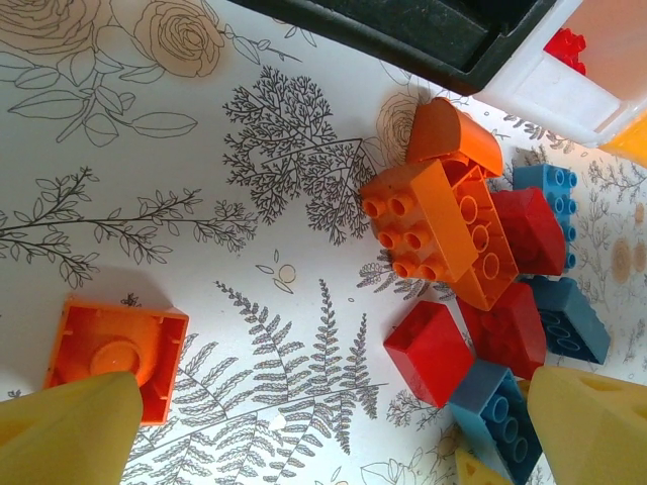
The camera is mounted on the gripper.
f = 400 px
fingertip-to-orange lego at [102, 338] lateral offset (centimeters) = 6.3 to the left
the orange lego at [102, 338] observed depth (centimeters) = 10.6
